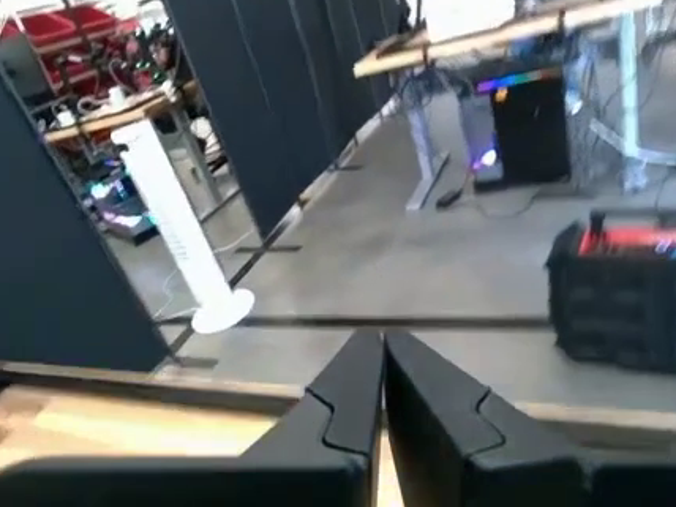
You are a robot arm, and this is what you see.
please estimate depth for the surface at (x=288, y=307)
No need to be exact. Measured from the camera, the surface at (x=288, y=307) is 7 ft away.
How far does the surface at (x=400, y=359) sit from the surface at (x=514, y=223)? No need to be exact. Between the surface at (x=514, y=223) and the surface at (x=400, y=359), the distance is 8 ft.
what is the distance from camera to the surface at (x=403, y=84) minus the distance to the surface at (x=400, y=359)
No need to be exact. The offset in depth of the surface at (x=403, y=84) relative to the surface at (x=400, y=359) is 8 ft.
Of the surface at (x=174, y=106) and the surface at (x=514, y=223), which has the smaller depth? Of the two, the surface at (x=174, y=106) and the surface at (x=514, y=223), the one nearest the camera is the surface at (x=514, y=223).
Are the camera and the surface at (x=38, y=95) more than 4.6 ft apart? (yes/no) Yes.
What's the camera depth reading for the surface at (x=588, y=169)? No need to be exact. The camera's distance to the surface at (x=588, y=169) comes out to 8 ft.
